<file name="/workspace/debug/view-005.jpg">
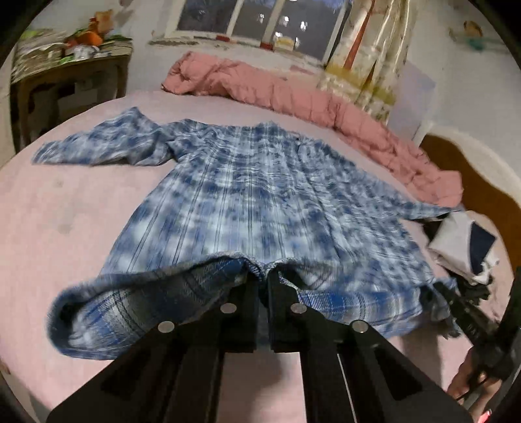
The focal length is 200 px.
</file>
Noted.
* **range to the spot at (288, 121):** 33.1in
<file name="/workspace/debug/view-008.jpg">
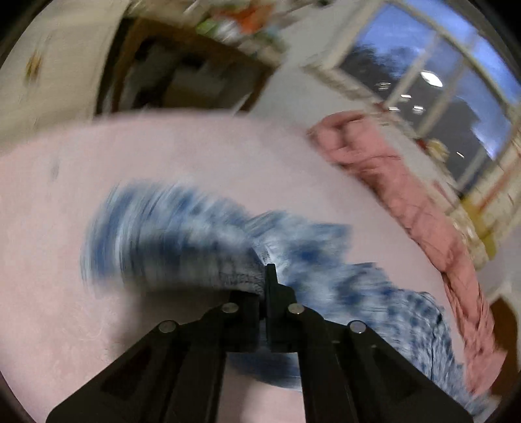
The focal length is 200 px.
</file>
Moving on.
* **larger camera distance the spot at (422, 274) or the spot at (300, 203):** The spot at (422, 274)
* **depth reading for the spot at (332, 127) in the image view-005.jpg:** 40.1in
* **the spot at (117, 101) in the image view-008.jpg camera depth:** 23.3in
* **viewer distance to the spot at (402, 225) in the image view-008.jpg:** 28.0in
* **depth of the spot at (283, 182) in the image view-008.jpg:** 13.9in
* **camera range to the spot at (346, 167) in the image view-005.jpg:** 22.8in
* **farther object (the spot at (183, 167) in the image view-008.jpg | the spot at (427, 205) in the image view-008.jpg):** The spot at (427, 205) in the image view-008.jpg
